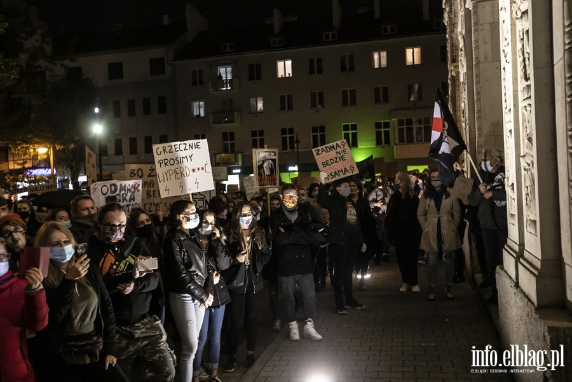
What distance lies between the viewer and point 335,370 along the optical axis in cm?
654

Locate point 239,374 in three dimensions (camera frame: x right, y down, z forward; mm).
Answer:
(-550, 2189, 6766)

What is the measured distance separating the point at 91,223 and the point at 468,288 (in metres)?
7.23

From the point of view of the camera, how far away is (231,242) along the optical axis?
284 inches

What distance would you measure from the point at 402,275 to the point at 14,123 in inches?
903

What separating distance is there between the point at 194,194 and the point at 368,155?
34.8 metres

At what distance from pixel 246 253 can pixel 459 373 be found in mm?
2862

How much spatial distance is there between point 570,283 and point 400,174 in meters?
6.22

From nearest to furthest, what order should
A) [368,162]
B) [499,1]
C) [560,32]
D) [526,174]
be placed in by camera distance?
[560,32]
[526,174]
[499,1]
[368,162]

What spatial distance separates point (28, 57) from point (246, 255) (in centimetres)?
2396

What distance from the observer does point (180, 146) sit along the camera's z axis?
911 centimetres

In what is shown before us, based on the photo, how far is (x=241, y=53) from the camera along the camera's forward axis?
5022cm

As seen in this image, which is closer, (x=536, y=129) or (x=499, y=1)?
(x=536, y=129)

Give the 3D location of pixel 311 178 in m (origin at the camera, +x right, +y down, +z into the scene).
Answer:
(1.33, -0.64, 29.19)

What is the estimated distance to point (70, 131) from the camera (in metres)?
43.6

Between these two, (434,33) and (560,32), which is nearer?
(560,32)

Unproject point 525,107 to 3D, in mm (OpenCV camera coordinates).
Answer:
(2297, -800, 5426)

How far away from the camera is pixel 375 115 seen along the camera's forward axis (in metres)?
47.6

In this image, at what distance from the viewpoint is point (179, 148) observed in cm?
912

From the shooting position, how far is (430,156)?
30.9ft

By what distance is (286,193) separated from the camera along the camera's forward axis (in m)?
8.14

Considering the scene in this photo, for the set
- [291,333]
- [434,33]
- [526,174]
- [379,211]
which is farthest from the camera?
[434,33]

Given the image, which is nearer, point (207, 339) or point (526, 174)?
point (526, 174)
